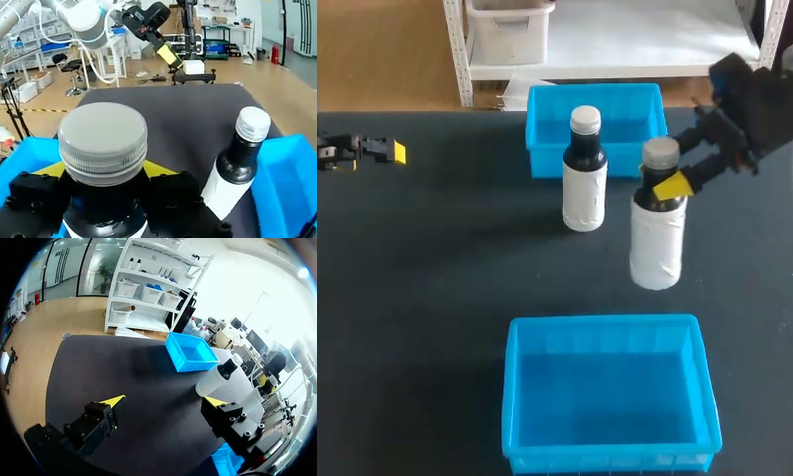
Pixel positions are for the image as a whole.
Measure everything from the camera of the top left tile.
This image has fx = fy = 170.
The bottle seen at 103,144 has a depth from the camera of 7.0 cm.
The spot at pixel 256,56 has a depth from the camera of 390.3 cm.
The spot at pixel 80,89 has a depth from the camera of 244.6 cm.
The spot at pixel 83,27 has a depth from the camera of 40.5 cm.
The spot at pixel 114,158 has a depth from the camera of 7.0 cm.
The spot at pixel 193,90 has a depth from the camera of 67.2 cm.
